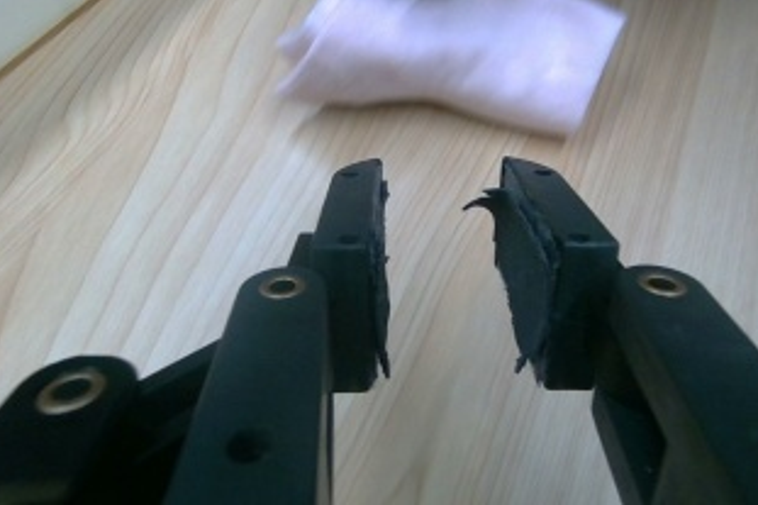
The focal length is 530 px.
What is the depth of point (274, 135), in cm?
17.9
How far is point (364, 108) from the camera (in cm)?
18.3
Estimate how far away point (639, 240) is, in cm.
15.4
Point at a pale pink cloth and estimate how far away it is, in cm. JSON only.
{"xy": [488, 45], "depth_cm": 16.4}
